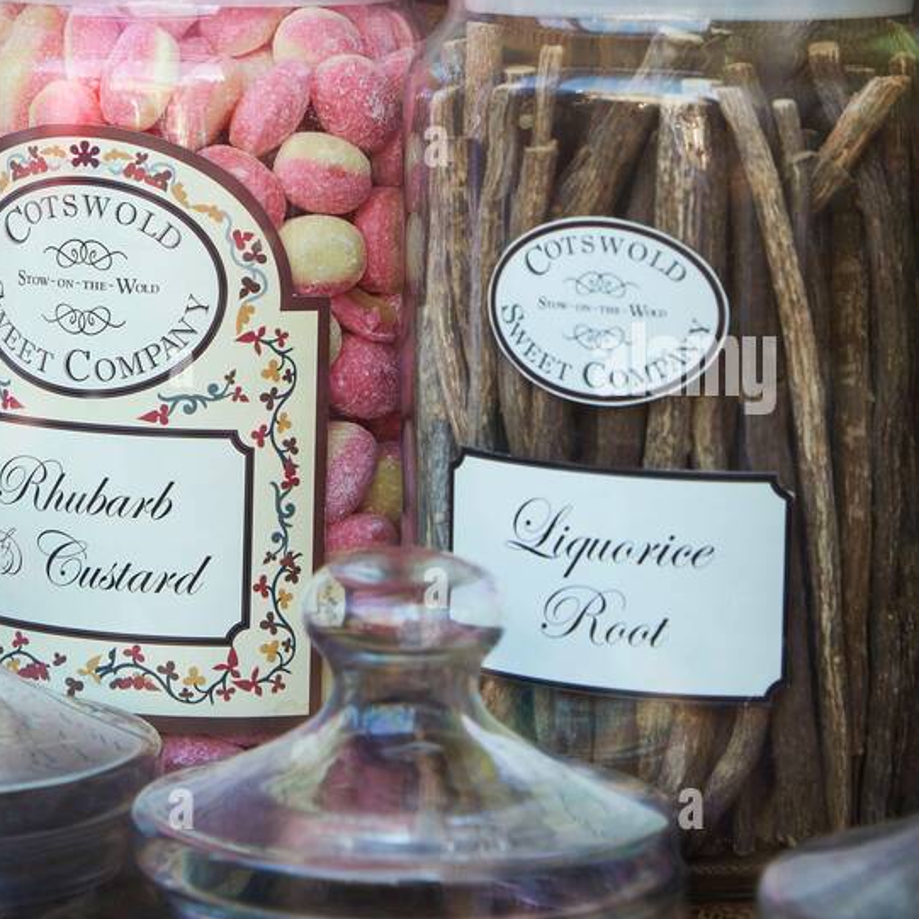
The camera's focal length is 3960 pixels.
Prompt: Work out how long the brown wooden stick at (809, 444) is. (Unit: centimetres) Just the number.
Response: 17.4

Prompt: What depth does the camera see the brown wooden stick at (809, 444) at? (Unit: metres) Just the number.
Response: 0.937

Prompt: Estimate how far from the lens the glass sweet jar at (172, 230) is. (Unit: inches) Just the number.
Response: 38.7

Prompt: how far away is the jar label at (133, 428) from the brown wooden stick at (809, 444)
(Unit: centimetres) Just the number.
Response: 16.8

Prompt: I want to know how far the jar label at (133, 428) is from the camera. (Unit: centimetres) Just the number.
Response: 98.8

